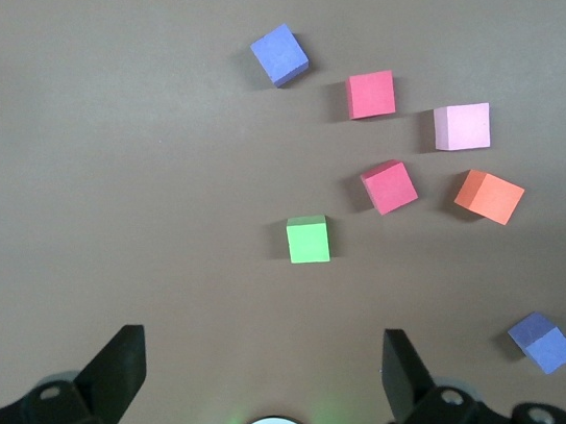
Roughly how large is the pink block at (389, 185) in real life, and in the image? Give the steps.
Real size ~ 6.7 cm
Edges: (380, 166), (399, 206)
Apparent size = sqrt((399 - 380)**2 + (206 - 166)**2) = 44 px
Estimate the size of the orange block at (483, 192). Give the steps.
Real size ~ 8.1 cm
Edges: (463, 184), (515, 207)
Apparent size = sqrt((515 - 463)**2 + (207 - 184)**2) = 57 px
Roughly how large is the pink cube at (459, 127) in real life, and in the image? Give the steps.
Real size ~ 7.6 cm
Edges: (435, 129), (489, 125)
Apparent size = sqrt((489 - 435)**2 + (129 - 125)**2) = 54 px
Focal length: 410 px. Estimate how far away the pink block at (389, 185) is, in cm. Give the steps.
Distance from the camera = focal length * real size / apparent size = 410 * 6.7 / 44 = 62.4 cm
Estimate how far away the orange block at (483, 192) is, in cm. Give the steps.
Distance from the camera = focal length * real size / apparent size = 410 * 8.1 / 57 = 58.3 cm
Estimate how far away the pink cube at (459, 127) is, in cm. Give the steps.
Distance from the camera = focal length * real size / apparent size = 410 * 7.6 / 54 = 57.7 cm
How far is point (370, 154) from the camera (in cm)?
64.8
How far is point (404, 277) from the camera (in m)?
0.679
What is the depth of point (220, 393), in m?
0.726
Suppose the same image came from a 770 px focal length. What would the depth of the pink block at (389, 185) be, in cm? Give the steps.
Distance from the camera = focal length * real size / apparent size = 770 * 6.7 / 44 = 117.2 cm
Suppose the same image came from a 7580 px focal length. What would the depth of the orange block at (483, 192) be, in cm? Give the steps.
Distance from the camera = focal length * real size / apparent size = 7580 * 8.1 / 57 = 1077.2 cm
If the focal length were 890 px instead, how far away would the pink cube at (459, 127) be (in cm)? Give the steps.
Distance from the camera = focal length * real size / apparent size = 890 * 7.6 / 54 = 125.3 cm
